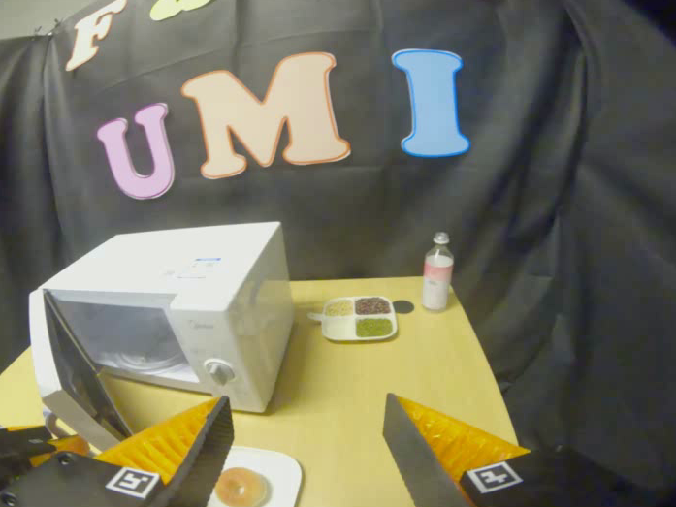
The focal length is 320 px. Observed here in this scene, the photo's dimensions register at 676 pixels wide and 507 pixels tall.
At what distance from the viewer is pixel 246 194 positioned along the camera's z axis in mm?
726

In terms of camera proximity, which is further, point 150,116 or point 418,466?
point 150,116

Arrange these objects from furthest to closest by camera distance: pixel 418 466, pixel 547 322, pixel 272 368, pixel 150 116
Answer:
pixel 547 322, pixel 150 116, pixel 272 368, pixel 418 466

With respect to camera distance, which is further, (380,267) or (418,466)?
(380,267)

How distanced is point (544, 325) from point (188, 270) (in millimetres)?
963

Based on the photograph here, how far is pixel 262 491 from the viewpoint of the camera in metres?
0.27

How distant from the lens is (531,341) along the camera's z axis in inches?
32.17

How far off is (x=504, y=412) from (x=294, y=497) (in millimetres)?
340

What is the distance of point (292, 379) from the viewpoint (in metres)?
0.50

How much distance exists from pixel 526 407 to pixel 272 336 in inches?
36.97

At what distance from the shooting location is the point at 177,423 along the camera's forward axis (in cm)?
9.8

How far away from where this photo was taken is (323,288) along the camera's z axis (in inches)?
31.78

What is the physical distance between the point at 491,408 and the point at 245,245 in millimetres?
499

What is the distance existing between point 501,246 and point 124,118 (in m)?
1.11

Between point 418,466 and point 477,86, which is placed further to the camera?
point 477,86

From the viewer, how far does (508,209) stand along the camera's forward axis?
0.71 metres

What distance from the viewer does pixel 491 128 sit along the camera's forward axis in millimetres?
620

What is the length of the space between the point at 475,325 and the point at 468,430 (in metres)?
0.89

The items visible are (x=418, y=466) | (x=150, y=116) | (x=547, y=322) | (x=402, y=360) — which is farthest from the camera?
(x=547, y=322)

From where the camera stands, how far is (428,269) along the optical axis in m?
0.64

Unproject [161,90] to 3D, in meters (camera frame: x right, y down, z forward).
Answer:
(-0.436, -0.492, 0.599)

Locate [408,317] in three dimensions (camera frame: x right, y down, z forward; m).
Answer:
(0.158, 0.157, 0.657)

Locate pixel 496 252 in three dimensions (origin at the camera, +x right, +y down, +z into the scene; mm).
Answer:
(428, -9, 760)
